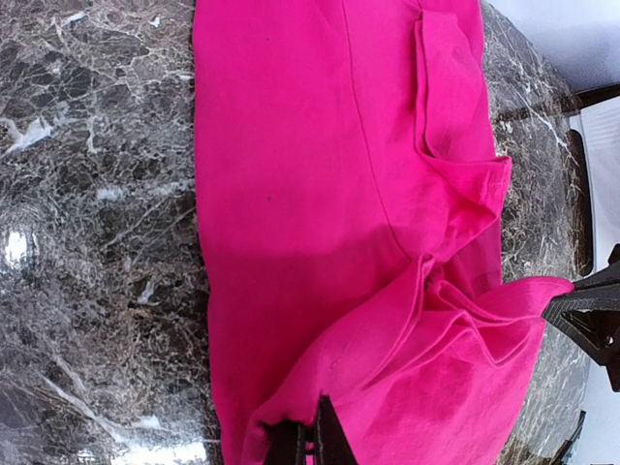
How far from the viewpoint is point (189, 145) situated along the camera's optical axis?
0.414 ft

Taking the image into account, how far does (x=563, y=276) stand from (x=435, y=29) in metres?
0.35

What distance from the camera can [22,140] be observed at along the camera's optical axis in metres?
0.09

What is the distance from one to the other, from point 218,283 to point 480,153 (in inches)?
6.91

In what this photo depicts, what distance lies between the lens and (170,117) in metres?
0.12

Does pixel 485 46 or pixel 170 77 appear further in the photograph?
pixel 485 46

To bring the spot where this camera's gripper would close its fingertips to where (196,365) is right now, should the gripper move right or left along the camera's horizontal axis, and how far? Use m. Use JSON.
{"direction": "left", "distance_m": 0.046}

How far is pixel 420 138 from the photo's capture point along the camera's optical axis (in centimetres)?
16.8

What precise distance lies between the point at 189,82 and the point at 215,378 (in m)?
0.12

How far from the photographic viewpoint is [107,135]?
0.360 feet

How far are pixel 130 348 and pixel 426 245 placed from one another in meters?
0.15

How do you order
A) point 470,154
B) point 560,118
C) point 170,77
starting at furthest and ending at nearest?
point 560,118, point 470,154, point 170,77

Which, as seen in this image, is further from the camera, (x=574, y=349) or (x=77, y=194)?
(x=574, y=349)

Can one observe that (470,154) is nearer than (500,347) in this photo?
No

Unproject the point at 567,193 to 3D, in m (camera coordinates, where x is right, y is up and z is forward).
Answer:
(0.362, 0.055, 0.350)

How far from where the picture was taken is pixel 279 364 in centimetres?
12.6

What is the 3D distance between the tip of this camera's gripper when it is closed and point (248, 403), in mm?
40

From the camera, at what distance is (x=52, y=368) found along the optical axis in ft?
0.31

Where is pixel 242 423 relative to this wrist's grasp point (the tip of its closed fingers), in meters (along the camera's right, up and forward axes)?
(-0.027, -0.025, 0.028)

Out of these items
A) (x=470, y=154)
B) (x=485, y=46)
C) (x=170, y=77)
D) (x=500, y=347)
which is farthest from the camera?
(x=485, y=46)

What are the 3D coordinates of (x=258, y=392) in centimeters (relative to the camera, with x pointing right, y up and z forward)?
(-1.7, -6.4, 12.2)

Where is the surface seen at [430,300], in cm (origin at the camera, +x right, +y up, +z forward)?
(6.3, -3.3, 15.3)

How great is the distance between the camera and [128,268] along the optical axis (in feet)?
0.37

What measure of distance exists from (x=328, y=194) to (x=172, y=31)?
0.10 m

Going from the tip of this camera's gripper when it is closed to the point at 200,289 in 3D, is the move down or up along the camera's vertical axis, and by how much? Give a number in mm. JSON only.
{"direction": "up", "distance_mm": 32}

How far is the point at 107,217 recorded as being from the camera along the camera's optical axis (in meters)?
0.11

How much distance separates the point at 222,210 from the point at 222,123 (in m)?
0.04
